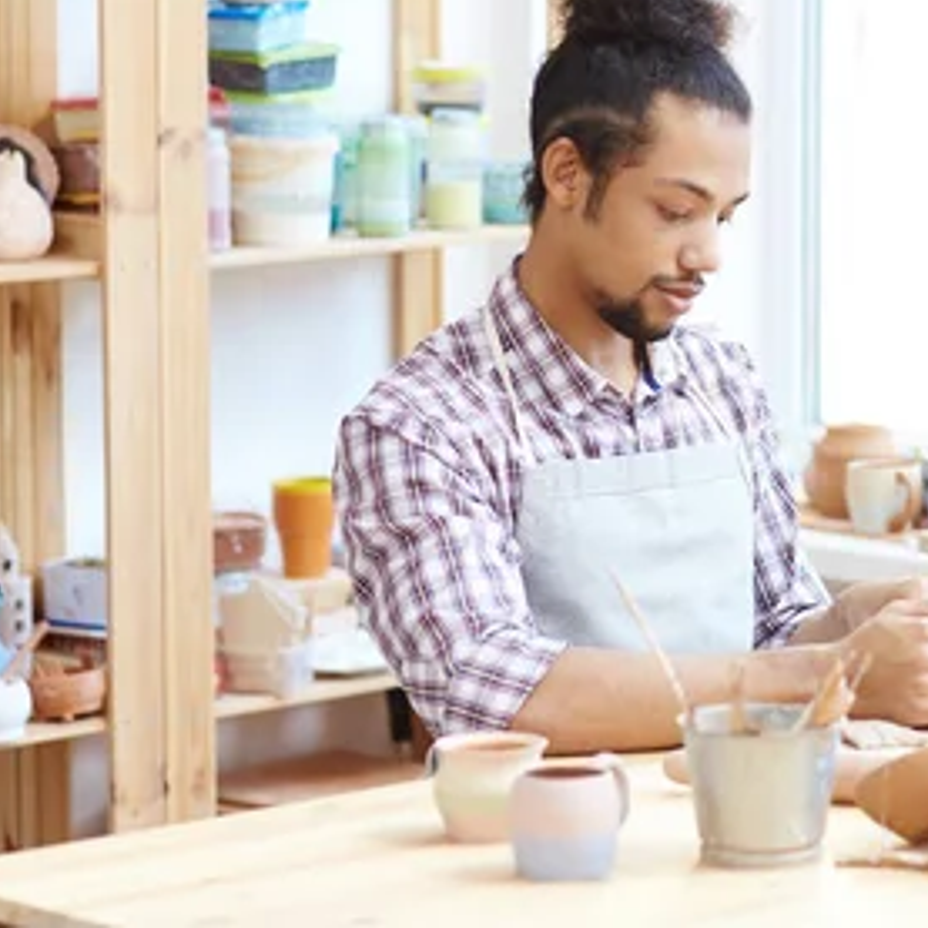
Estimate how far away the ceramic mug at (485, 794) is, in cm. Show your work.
Edges: (429, 753), (543, 753)
True size: about 8.0 cm
Size in pixels = 543 - 429 = 114 px
Focal length: about 5070 px
Depth = focal length * true size / size in pixels = 5070 * 8.0 / 114 = 355.8 cm
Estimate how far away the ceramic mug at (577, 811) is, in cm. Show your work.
Edges: (569, 759), (569, 882)
True size: about 8.2 cm
Size in pixels = 882 - 759 = 123 px
Depth = focal length * true size / size in pixels = 5070 * 8.2 / 123 = 338.0 cm
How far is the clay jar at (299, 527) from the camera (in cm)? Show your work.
Edges: (301, 476), (306, 579)
True size: about 12.7 cm
Size in pixels = sqrt((306 - 301)^2 + (579 - 476)^2) = 103 px
Depth = focal length * true size / size in pixels = 5070 * 12.7 / 103 = 625.1 cm
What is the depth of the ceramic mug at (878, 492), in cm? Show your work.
Edges: (882, 457), (882, 535)
True size: about 9.6 cm
Size in pixels = 535 - 457 = 78 px
Depth = focal length * true size / size in pixels = 5070 * 9.6 / 78 = 624.0 cm
